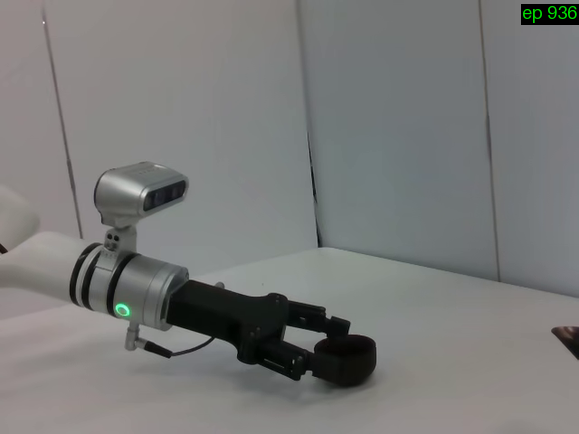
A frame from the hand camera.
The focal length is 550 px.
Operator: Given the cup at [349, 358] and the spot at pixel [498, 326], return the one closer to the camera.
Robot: the cup at [349, 358]
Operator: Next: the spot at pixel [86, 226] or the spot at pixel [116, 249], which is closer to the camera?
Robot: the spot at pixel [116, 249]
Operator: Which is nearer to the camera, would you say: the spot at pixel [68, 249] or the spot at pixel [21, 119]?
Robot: the spot at pixel [68, 249]
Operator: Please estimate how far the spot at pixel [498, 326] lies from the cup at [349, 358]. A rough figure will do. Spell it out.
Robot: nineteen centimetres
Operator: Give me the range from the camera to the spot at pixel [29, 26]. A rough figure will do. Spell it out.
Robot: seventy-three centimetres
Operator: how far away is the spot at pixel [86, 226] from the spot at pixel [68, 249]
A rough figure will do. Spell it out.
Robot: thirty-seven centimetres
